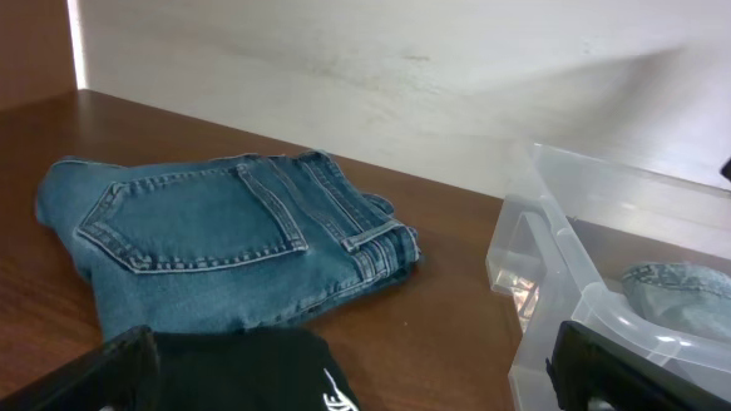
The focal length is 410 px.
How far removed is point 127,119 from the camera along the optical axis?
60.1 centimetres

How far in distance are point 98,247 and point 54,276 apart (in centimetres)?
9.1

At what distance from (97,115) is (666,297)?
0.750 metres

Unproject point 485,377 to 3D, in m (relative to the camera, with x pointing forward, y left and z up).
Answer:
(0.321, -0.095, -0.136)

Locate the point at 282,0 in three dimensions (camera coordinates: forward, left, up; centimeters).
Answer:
(55.5, 11.4, 28.3)

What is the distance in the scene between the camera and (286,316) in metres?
0.291

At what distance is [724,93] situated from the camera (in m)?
0.511

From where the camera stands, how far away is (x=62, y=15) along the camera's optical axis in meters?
0.599

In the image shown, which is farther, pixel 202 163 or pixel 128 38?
pixel 128 38

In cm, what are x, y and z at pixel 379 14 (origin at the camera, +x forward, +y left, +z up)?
(54.1, -1.8, 25.6)

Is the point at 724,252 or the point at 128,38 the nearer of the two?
the point at 724,252

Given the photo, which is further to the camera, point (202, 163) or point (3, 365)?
point (202, 163)

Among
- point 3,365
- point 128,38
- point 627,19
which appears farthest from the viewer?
point 128,38

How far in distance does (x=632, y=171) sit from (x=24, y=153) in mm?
670

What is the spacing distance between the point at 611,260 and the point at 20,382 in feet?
1.758

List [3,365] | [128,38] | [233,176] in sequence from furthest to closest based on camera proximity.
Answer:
[128,38]
[233,176]
[3,365]

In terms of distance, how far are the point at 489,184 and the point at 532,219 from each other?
28.7cm

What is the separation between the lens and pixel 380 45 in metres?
0.558

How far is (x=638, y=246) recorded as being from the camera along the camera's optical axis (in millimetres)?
446

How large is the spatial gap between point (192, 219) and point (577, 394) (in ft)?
0.982

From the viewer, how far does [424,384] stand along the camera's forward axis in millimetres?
305

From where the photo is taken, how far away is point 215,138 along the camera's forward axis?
0.602m

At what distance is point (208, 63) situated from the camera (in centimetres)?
61.3
